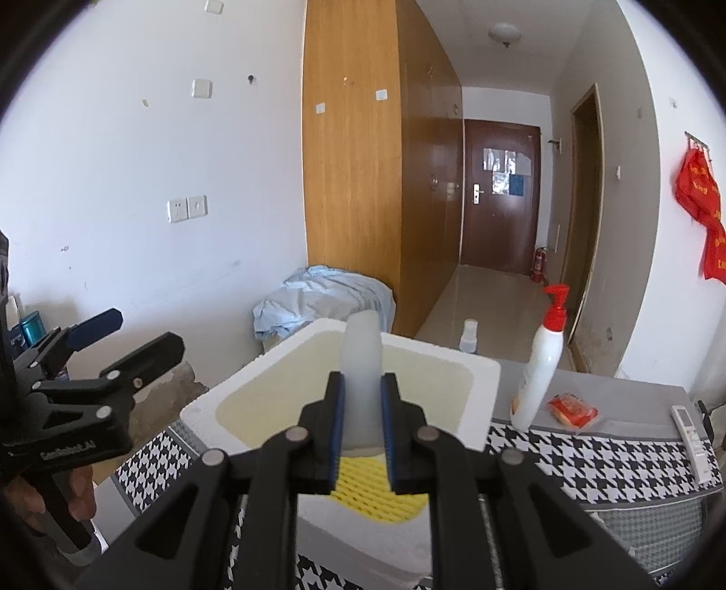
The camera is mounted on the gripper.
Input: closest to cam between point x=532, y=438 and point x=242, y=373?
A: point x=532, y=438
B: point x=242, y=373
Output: B
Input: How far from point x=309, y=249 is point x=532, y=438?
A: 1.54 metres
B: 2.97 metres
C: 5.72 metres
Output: A
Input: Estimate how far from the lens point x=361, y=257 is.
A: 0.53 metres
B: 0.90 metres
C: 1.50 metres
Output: C
